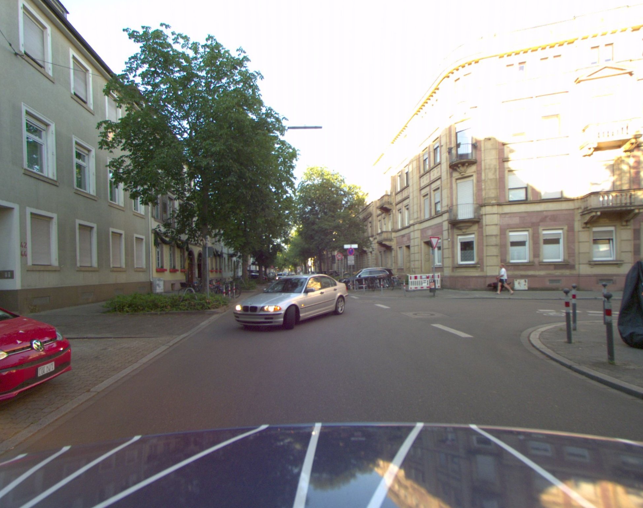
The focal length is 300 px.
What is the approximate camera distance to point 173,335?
816 centimetres

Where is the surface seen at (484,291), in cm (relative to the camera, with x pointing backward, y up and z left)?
(-1784, -224, -968)

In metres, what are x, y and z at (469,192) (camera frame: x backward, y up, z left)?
(-18.78, 3.68, -9.10)

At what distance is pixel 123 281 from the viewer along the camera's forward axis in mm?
16818

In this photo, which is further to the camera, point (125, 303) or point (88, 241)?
point (88, 241)

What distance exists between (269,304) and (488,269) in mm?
15092

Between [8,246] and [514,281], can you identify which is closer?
[8,246]

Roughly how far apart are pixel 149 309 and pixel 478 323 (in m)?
11.3

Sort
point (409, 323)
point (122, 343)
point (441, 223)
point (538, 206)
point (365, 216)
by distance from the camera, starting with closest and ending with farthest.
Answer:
point (122, 343)
point (409, 323)
point (538, 206)
point (441, 223)
point (365, 216)

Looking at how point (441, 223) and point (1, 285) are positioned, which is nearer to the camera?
point (1, 285)

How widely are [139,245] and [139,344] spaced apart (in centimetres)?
1437

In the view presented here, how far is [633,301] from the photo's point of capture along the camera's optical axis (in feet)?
17.9

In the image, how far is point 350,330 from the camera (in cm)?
796

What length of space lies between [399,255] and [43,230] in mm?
25097

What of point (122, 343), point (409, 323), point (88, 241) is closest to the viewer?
point (122, 343)

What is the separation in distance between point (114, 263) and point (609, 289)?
2048 centimetres

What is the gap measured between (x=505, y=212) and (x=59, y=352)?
66.6ft

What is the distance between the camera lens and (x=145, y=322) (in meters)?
9.95

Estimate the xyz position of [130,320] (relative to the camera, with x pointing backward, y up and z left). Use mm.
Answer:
(-10399, -2352, 6712)

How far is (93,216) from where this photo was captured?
1455 cm

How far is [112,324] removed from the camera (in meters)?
9.56

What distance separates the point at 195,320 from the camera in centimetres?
1059

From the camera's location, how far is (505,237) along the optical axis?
17.8m
